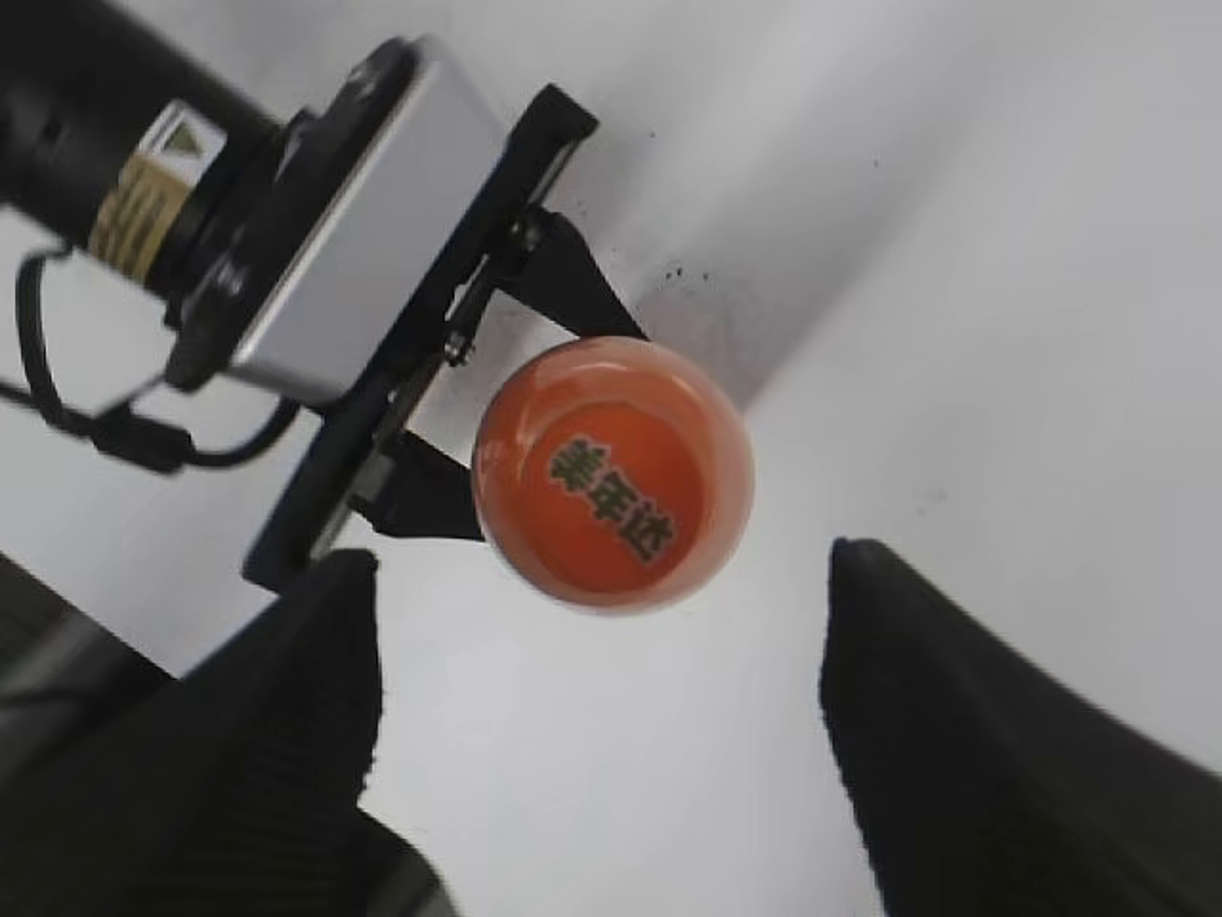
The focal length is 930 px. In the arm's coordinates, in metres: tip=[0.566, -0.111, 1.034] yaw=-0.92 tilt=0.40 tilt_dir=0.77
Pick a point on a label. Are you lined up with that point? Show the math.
Label: at (180, 148)
Going straight down, the gripper lands at: (628, 465)
Error right in the picture ≈ -0.109 m
Error up in the picture ≈ 0.091 m
Picture right, in the arm's axes = (cos(yaw), sin(yaw)) = (cos(-0.92), sin(-0.92)) = (0.606, -0.796)
Picture up, in the arm's axes = (-sin(yaw), cos(yaw)) = (0.796, 0.606)
Move = error right · picture right + error up · picture up = -0.109 · (0.606, -0.796) + 0.091 · (0.796, 0.606) = (0.006, 0.142) m
New position = tip + move = (0.566, -0.111) + (0.006, 0.142) = (0.572, 0.031) m
Length of the move = √(0.006² + 0.142²) = 0.142 m
Lined up (within 0.02 m)? 0.142 ≥ 0.02, so no
